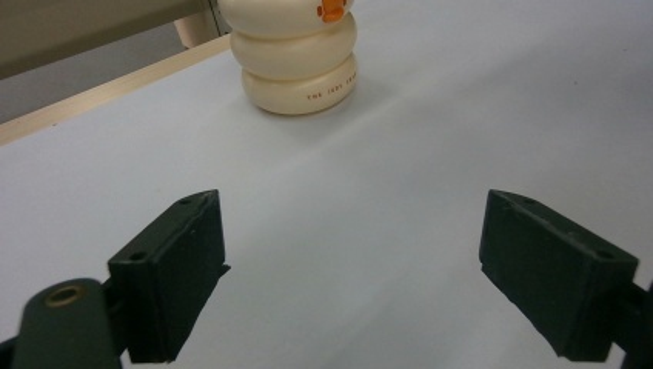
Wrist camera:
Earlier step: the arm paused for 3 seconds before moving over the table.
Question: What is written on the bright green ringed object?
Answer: The ringed object is cream, not bright green; its small lettering is hard to read

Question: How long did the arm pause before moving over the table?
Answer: 3 seconds

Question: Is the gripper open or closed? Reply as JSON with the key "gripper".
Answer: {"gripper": "open"}

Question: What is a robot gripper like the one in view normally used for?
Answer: Grasping and holding objects

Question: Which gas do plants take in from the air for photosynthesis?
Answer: Carbon dioxide

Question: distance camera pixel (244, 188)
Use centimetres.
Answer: 23.5 cm

